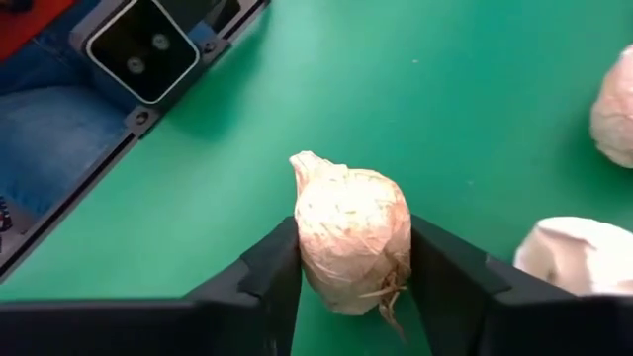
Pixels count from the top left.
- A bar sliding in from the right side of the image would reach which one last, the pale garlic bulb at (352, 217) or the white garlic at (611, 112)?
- the pale garlic bulb
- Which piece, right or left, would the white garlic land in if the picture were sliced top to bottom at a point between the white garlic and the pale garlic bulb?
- right
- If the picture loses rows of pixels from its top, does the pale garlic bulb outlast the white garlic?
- yes
